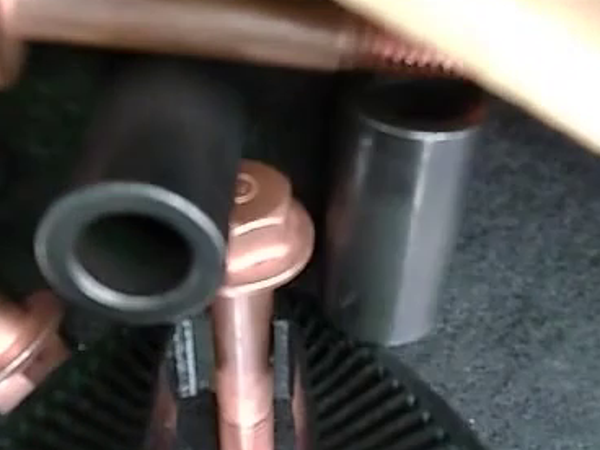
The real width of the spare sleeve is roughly 18 millimetres.
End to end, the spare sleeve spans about 38 millimetres.
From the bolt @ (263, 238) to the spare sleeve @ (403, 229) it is 19 millimetres.
